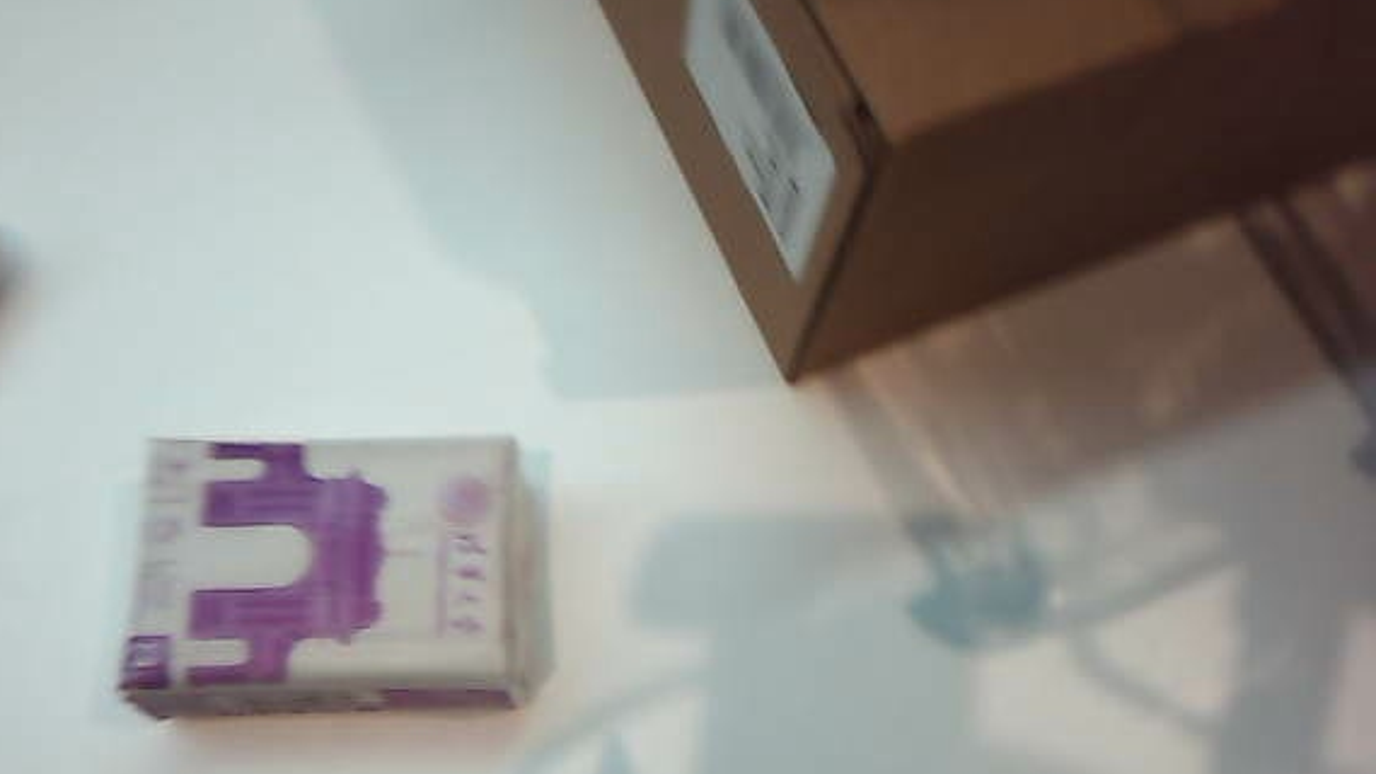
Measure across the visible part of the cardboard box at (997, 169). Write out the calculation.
True size: about 15.4 cm
Endpoints: (683, 169), (1321, 169)
Size in pixels = 1321 - 683 = 638 px
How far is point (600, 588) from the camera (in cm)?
24.1
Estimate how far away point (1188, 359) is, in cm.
26.1
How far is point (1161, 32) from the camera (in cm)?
18.3
